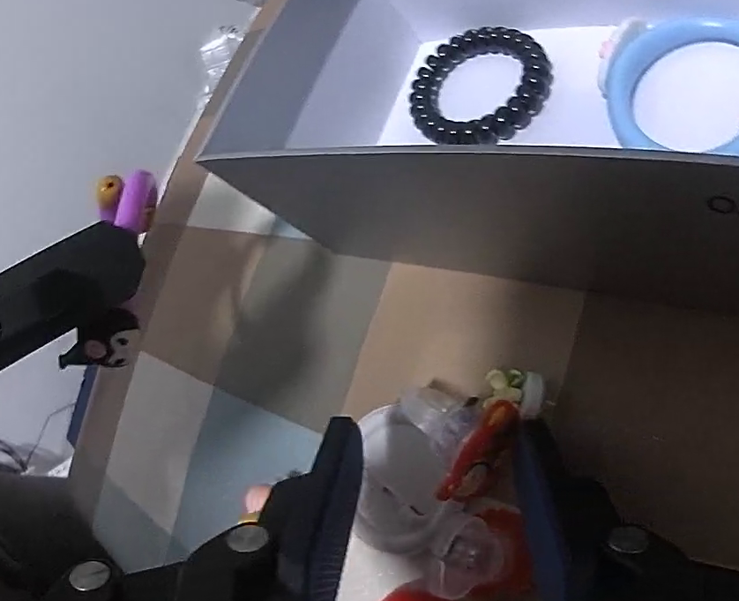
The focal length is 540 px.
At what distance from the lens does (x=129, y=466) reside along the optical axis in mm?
219

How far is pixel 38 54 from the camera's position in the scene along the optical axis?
76.0 centimetres

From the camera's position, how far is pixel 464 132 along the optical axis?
163 millimetres

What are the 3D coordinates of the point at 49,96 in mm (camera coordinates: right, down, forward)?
(-583, -353, 802)

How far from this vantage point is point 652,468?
4.16 inches

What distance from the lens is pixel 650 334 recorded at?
0.380 ft

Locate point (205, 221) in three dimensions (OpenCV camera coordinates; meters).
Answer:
(-0.076, -0.036, 0.242)

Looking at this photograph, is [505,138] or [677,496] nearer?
[677,496]

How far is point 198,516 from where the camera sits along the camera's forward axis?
0.184 m

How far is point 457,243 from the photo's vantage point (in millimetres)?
131

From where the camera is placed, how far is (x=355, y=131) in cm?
18.1

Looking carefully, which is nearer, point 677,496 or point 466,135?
point 677,496

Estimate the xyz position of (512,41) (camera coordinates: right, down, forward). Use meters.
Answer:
(0.046, -0.087, 0.163)

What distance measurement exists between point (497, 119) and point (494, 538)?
0.118m

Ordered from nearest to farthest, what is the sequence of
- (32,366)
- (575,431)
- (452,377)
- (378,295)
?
(575,431)
(452,377)
(378,295)
(32,366)

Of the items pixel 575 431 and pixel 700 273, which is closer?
pixel 700 273

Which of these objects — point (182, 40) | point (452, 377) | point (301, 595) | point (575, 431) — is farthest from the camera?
point (182, 40)

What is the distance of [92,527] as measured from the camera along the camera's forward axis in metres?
0.225

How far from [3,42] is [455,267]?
3.180 feet

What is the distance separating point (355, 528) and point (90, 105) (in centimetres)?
97.9

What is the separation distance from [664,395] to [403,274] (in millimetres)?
85

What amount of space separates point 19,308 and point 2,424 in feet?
3.215

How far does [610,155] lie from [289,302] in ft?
0.451
